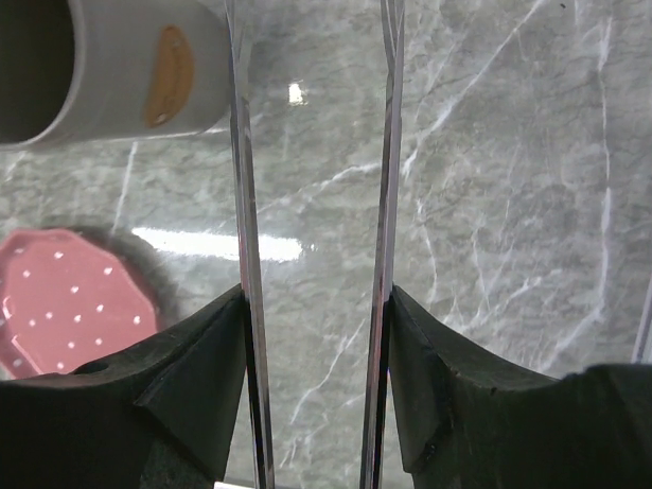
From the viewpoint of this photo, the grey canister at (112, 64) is 19 cm away.
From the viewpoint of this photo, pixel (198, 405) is 9 cm away.
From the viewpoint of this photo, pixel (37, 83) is 26 cm away.
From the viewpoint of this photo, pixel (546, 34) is 27 cm away.
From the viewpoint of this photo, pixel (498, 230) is 31 cm away.
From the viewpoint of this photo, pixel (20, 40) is 25 cm away.
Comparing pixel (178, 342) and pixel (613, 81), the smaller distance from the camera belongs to pixel (178, 342).
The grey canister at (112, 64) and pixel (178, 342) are 16 cm apart.
